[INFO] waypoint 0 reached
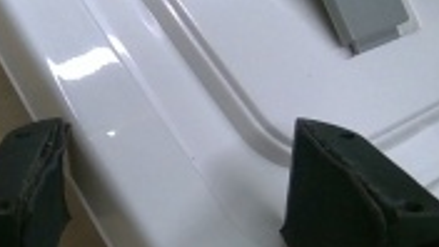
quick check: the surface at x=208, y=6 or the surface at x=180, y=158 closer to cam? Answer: the surface at x=180, y=158
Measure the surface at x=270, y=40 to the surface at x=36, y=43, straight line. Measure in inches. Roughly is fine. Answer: approx. 2 inches
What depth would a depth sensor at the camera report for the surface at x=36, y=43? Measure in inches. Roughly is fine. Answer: approx. 4 inches
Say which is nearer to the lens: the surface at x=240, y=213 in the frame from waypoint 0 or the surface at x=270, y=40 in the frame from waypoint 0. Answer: the surface at x=240, y=213 in the frame from waypoint 0
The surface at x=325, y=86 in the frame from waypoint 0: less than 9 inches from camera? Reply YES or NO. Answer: YES
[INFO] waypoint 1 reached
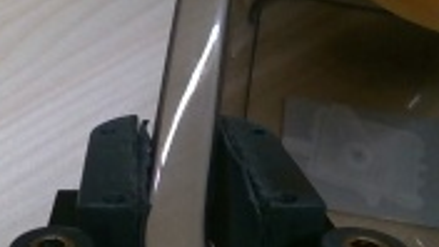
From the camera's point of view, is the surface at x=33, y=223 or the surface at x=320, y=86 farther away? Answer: the surface at x=320, y=86
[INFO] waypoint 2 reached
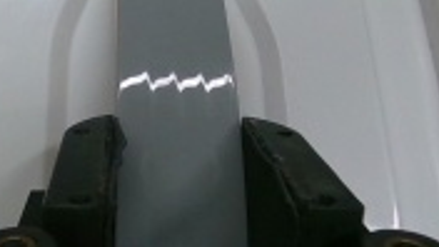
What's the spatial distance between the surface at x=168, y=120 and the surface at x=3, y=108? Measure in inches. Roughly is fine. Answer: approx. 2 inches
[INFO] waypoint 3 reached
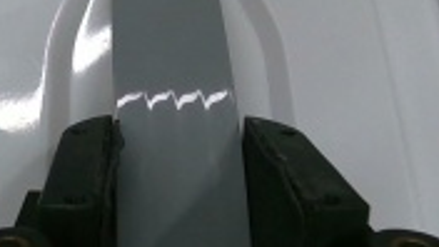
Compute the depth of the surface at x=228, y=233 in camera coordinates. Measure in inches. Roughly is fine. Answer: approx. 4 inches
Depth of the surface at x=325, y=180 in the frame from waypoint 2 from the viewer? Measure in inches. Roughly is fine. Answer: approx. 3 inches
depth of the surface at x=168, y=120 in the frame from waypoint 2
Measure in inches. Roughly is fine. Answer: approx. 4 inches
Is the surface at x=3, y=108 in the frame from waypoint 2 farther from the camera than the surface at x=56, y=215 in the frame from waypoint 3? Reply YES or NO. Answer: YES
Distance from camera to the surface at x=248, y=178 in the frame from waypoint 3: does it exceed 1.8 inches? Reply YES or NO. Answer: YES
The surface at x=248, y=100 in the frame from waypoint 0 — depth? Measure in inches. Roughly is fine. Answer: approx. 4 inches
